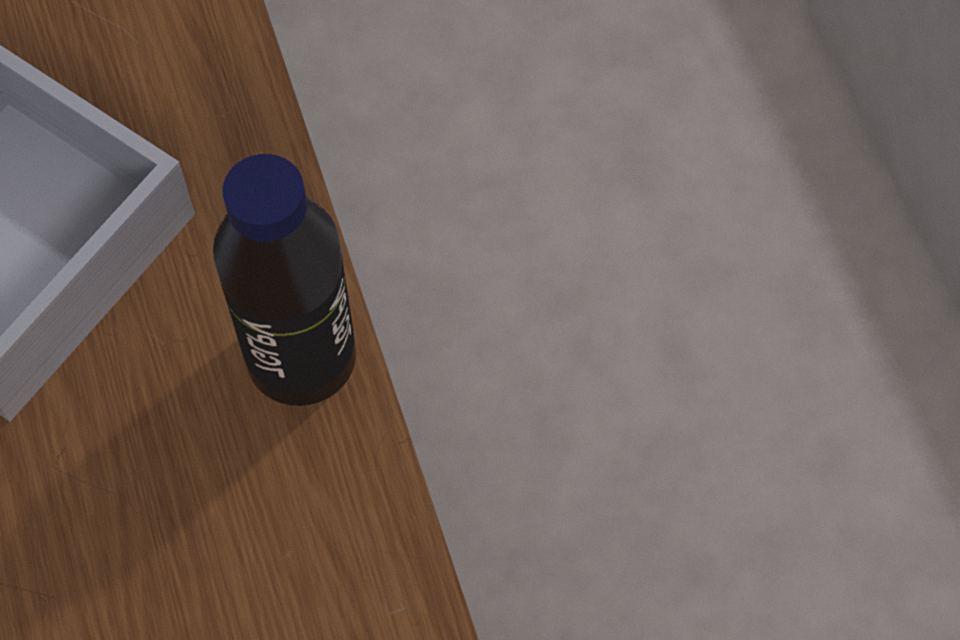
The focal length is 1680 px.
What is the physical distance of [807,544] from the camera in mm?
1630

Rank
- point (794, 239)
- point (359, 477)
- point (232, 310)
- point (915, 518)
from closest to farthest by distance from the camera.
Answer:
point (232, 310) → point (359, 477) → point (915, 518) → point (794, 239)

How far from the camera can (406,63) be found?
6.109ft

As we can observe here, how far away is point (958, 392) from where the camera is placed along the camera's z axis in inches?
66.84

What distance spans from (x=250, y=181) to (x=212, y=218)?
16.9cm

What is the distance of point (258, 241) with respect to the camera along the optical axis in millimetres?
628

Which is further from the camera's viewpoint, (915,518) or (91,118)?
(915,518)

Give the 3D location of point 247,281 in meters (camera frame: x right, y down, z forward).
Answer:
(-0.089, -0.015, 0.644)

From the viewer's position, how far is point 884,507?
1.65 meters

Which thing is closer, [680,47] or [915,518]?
[915,518]

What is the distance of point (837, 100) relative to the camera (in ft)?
6.05

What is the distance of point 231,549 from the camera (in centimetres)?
71.6

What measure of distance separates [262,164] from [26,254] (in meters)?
0.20

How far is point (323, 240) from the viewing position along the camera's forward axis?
0.65 metres

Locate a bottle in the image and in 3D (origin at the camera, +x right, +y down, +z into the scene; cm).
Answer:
[284, 283], at (-7.5, -1.4, 64.3)

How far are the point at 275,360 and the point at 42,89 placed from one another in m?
0.17

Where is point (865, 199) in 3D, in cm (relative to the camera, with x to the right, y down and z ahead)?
(41.0, -12.8, 179.2)

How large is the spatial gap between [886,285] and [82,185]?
1138mm
